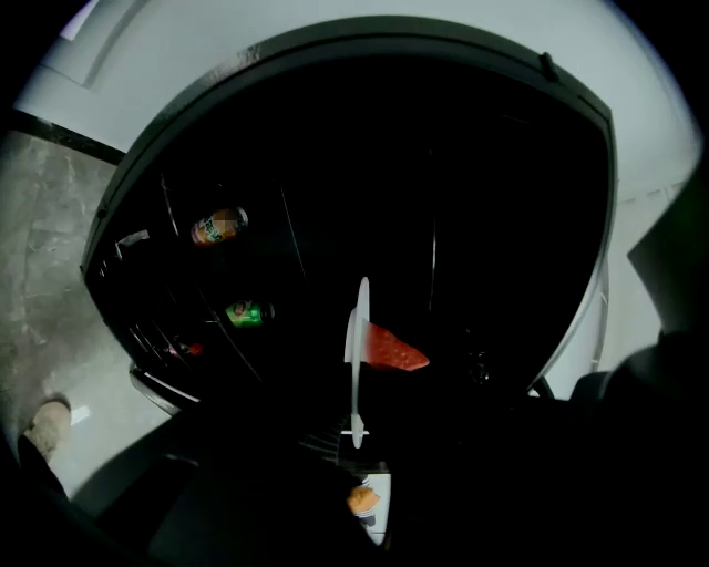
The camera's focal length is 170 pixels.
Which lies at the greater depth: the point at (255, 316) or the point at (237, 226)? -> the point at (255, 316)
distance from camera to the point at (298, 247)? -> around 14.0 in
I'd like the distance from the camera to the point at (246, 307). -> around 14.2 in
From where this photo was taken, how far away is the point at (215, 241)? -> around 11.5 in
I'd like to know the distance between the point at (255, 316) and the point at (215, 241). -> around 7.4 in
